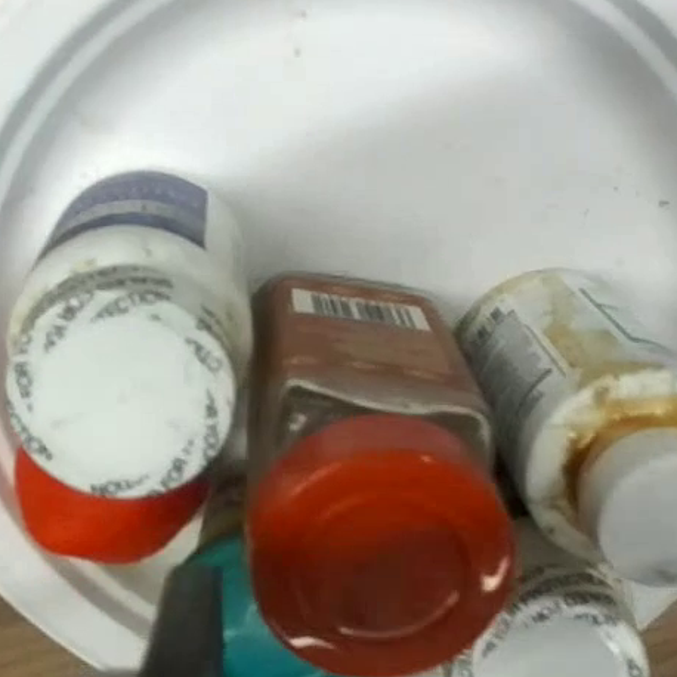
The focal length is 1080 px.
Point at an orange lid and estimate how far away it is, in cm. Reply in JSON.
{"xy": [382, 553], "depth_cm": 17.5}
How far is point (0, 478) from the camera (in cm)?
26.5
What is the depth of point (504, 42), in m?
0.241
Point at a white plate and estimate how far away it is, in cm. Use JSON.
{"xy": [473, 98], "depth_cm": 24.7}
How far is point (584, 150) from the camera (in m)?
0.253
